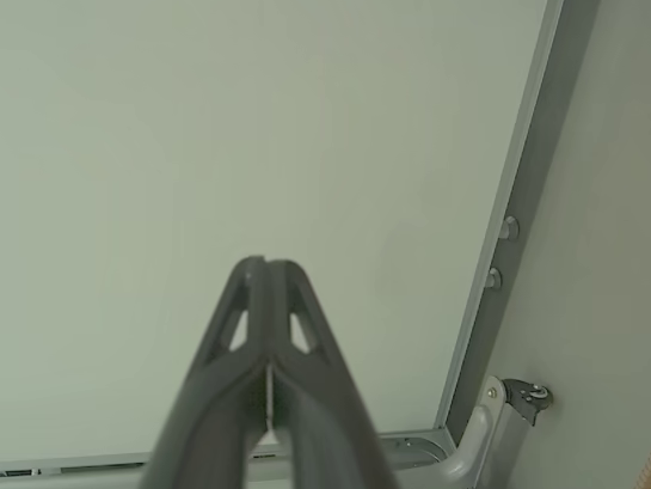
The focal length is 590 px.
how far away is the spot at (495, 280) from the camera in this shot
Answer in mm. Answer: Around 974 mm
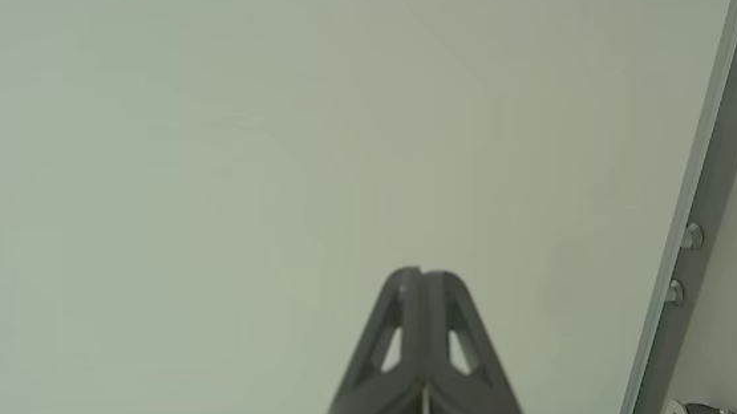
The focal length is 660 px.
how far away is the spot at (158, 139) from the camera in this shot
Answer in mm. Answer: Around 704 mm
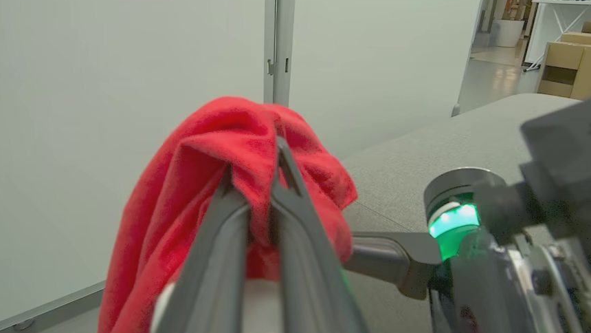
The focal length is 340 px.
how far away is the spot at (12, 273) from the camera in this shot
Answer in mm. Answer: Around 548 mm
